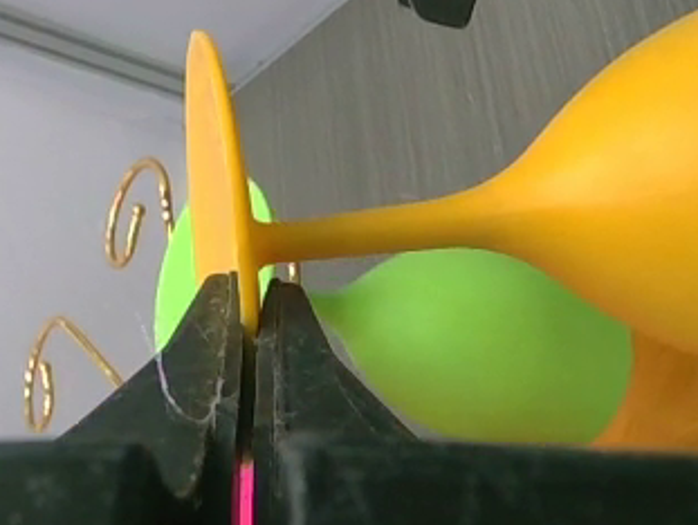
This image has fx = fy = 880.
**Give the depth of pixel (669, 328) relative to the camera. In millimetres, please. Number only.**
167

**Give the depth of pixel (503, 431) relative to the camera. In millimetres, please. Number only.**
334

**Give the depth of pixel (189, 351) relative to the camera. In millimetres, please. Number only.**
105

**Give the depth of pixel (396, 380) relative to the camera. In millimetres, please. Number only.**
318

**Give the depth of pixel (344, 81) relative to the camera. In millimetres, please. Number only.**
840

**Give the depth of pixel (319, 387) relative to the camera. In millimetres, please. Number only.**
96

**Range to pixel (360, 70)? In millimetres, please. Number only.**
824

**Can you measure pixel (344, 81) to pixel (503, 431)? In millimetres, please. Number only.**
561

